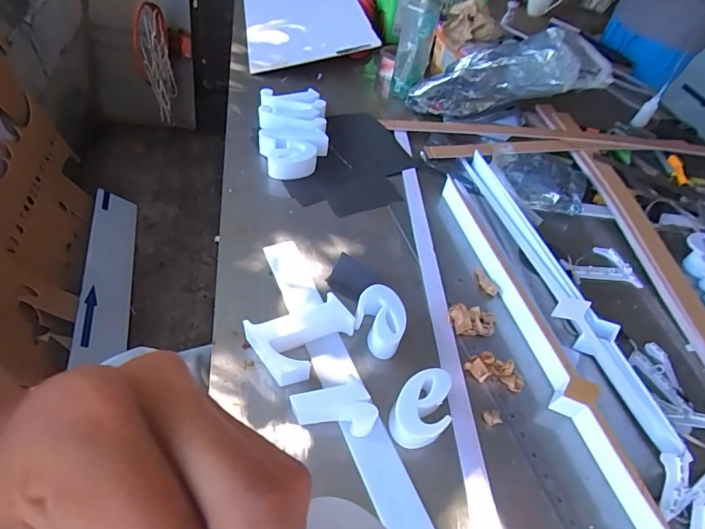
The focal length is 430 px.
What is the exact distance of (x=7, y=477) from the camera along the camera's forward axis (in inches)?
3.46

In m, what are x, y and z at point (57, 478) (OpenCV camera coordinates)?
(-0.059, 0.043, 0.086)

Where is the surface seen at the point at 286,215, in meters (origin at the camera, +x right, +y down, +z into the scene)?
(-0.114, -0.086, 0.745)

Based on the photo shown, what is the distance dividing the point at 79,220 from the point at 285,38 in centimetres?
101.8

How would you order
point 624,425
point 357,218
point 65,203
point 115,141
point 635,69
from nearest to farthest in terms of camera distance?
point 624,425 < point 357,218 < point 635,69 < point 65,203 < point 115,141

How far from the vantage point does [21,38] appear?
5.052ft

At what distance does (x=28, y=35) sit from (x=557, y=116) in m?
1.879

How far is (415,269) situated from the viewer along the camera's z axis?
70.2 centimetres

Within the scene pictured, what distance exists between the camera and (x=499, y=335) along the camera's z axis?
632 millimetres

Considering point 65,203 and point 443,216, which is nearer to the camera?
point 443,216

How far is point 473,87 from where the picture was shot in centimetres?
94.0

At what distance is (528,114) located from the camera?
3.478ft

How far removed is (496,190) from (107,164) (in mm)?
1783

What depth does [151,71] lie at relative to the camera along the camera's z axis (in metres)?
1.869

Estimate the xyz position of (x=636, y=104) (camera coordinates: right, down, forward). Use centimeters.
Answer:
(76.6, -43.1, 115.3)

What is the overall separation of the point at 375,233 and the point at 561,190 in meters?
0.378

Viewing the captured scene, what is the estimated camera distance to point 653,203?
2.790 ft

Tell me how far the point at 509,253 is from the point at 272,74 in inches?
28.47

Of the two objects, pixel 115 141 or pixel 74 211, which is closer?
pixel 74 211

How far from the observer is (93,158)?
1.911 metres

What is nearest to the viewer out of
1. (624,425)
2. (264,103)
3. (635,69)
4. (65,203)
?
(624,425)

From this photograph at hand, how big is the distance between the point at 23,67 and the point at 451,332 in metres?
1.778

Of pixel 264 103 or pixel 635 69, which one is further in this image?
pixel 635 69
